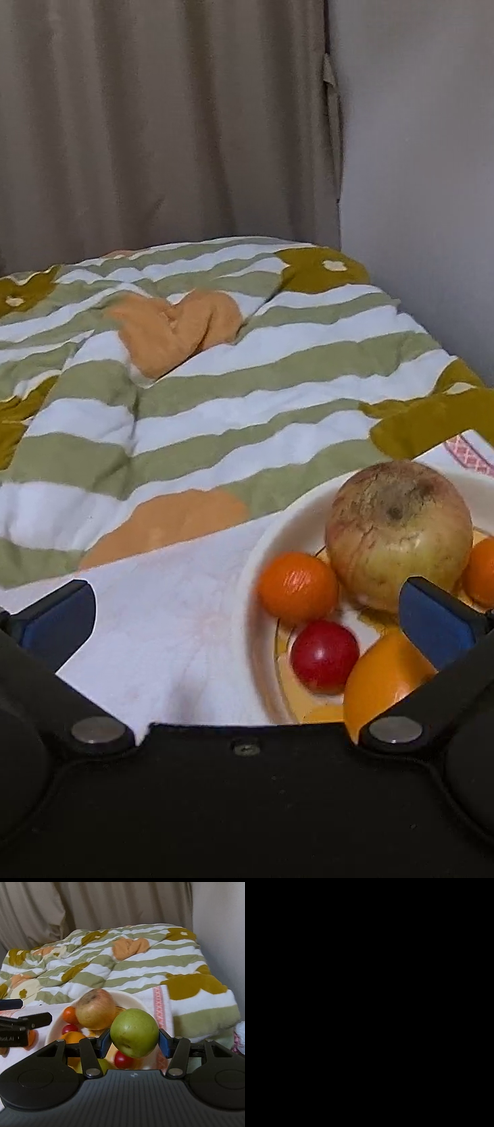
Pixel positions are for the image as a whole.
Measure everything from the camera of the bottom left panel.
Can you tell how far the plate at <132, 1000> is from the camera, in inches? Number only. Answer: 9.9
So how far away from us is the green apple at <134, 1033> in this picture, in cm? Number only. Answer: 11.4
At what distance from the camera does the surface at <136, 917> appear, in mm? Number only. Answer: 1103
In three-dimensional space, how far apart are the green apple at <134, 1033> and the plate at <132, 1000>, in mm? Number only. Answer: 142
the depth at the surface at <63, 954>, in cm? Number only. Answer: 95.0
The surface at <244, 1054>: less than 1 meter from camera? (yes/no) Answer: Yes
